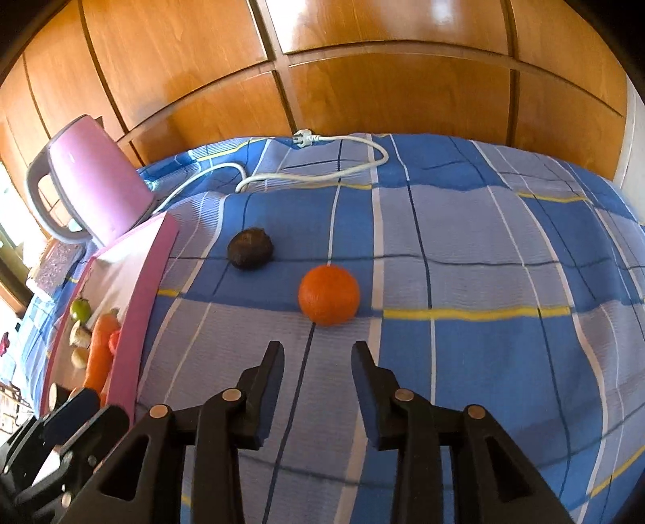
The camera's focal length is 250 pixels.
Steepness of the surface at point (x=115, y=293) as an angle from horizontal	1 deg
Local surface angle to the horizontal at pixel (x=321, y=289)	22 deg
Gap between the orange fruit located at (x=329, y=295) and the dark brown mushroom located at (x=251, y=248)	6 cm
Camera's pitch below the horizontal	48 deg
